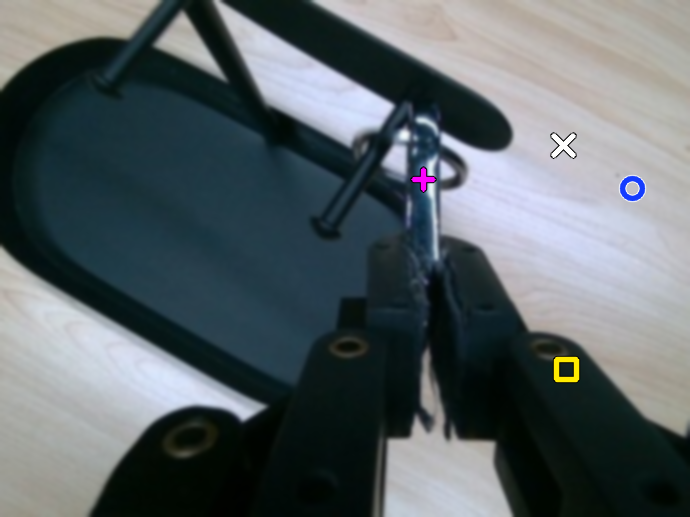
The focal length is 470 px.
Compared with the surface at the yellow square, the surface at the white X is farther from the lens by 232 mm.
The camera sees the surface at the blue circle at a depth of 291 mm.
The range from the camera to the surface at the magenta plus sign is 90 mm.
